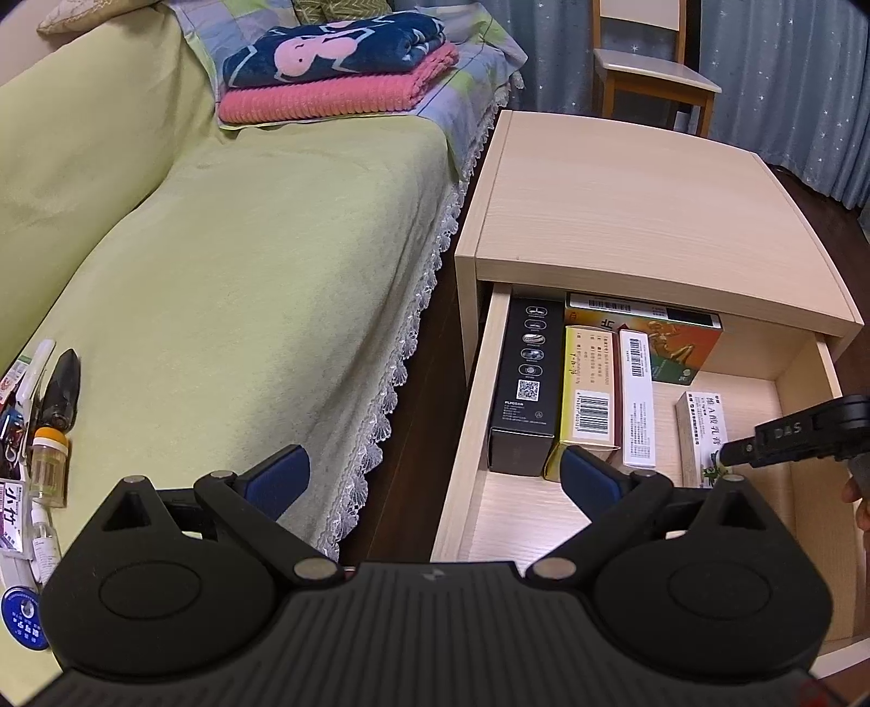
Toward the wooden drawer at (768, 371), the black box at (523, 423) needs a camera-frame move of 29.1 cm right, 2.8 cm up and 5.4 cm forward.
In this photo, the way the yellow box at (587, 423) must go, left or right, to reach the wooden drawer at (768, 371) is right.
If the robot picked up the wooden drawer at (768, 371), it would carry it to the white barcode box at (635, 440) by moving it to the left in the frame.
